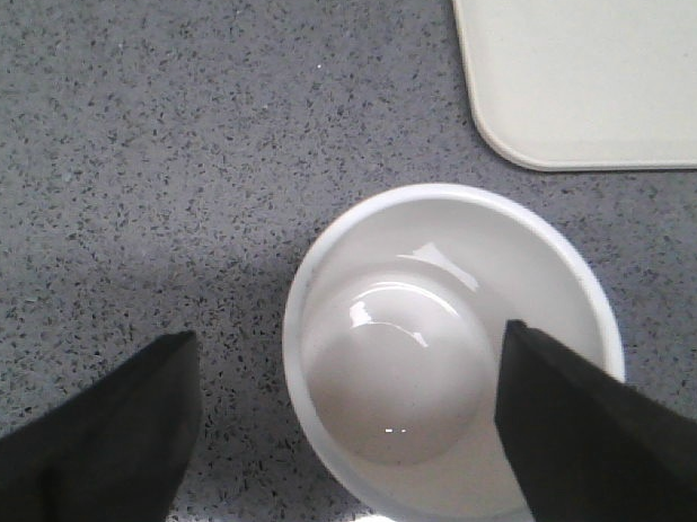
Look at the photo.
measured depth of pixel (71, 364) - 0.22 meters
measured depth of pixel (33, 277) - 0.23 meters
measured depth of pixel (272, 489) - 0.21 meters
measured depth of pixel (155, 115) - 0.25 meters
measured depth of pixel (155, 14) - 0.27 meters
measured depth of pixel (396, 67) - 0.28 meters
